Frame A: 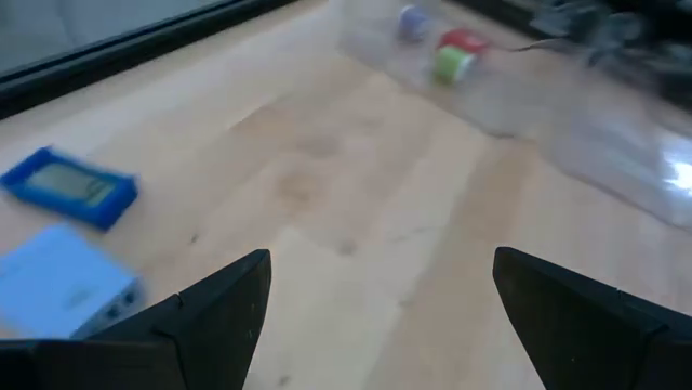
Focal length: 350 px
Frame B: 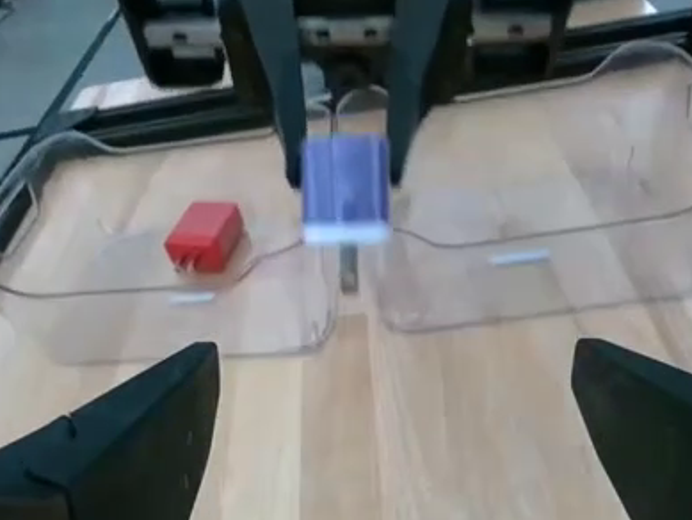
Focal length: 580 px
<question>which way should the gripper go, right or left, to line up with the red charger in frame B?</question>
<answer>Left.</answer>
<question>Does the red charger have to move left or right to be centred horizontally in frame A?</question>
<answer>Left.</answer>
